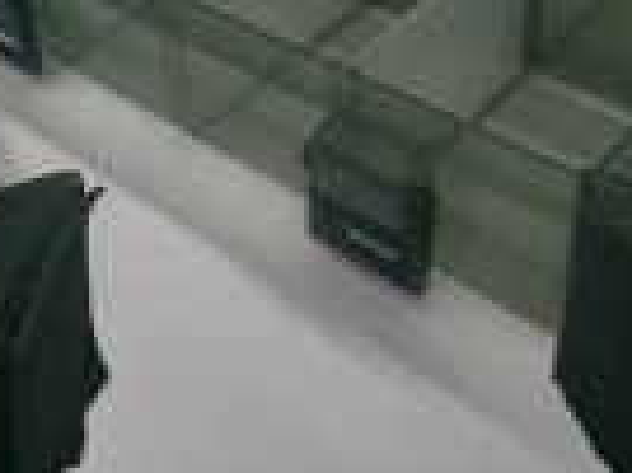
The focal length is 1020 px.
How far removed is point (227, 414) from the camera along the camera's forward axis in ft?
0.601

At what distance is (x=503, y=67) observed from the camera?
229 millimetres

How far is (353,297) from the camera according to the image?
199 mm

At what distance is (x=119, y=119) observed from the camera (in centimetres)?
24.2

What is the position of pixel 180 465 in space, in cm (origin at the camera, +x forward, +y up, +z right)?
(17.7, -4.0, -2.4)

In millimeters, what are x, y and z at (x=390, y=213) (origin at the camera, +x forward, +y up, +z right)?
(179, 4, 13)

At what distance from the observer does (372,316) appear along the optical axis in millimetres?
196

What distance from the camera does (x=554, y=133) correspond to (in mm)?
223

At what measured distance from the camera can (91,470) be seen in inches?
6.96

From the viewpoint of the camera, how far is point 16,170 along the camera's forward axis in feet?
0.760

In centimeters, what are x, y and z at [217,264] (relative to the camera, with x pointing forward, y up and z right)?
(20.8, -0.6, -2.0)

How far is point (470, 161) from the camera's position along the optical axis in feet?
0.557
